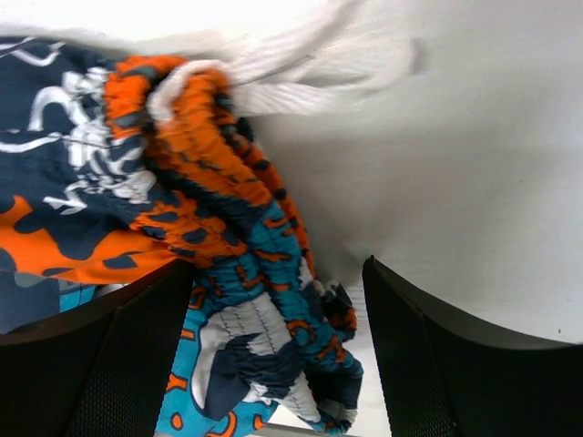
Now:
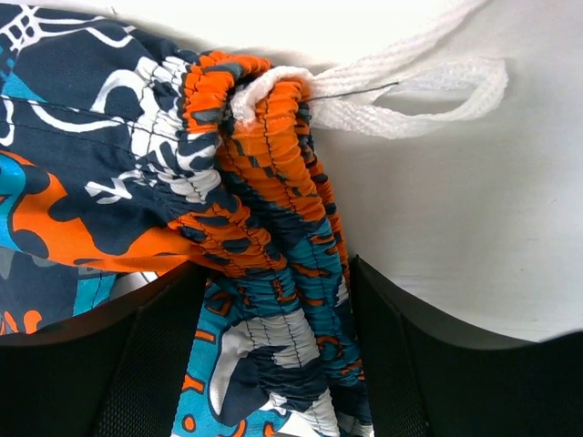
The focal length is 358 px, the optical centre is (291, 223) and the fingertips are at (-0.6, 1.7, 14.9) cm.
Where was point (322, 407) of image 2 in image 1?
[300, 391]
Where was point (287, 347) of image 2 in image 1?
[259, 334]
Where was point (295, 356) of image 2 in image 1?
[268, 342]
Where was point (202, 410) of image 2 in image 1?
[187, 406]
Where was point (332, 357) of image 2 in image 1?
[305, 341]
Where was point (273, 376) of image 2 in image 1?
[251, 365]
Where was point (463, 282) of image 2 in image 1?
[437, 266]
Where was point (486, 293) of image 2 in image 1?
[461, 276]
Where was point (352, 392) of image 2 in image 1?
[335, 378]
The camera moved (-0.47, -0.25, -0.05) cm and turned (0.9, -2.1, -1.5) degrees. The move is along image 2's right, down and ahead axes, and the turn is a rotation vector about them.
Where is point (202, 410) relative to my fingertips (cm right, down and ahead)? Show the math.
Same point in image 1: (187, 406)
Lens distortion: small
Without the rotation = (187, 406) rotated by (-0.9, 2.1, 1.5) degrees = (196, 409)
Shift in x = 196 - 202 = -6 px, too small to triangulate
Depth by eye ≈ 14.6 cm
Right of the camera = (x - centre x) * depth / focal length = (202 - 291) * 14.6 / 358 = -3.6 cm
Down from the camera = (y - centre y) * depth / focal length = (410 - 223) * 14.6 / 358 = 7.6 cm
From the fingertips = (right, down, depth) - fingertips = (-3.6, 7.6, 14.6) - (-0.6, 1.7, 14.9) = (-3.0, 5.9, -0.3) cm
Would the fingertips close on that exact spot? no
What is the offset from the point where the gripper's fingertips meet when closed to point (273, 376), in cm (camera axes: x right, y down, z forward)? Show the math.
Same point in image 1: (251, 365)
Lens distortion: small
Without the rotation = (251, 365) rotated by (-0.9, 2.1, 1.5) degrees = (260, 370)
Shift in x = 260 - 273 = -13 px
Pixels from centre = 260 - 291 = -31 px
Depth = (focal length * move right - pixels from centre * move ahead) / shift = (358 * (-0.47) - (-31) * (-0.05)) / (-13) = (-168.26 - 1.55) / (-13) = -169.81 / (-13) = 13.1 cm
Right of the camera = (x - centre x) * depth / focal length = (273 - 291) * 13.1 / 358 = -0.7 cm
Down from the camera = (y - centre y) * depth / focal length = (376 - 223) * 13.1 / 358 = 5.6 cm
From the fingertips = (right, down, depth) - fingertips = (-0.7, 5.6, 13.1) - (-0.6, 1.7, 14.9) = (-0.1, 3.9, -1.8) cm
Would the fingertips close on that exact spot? maybe
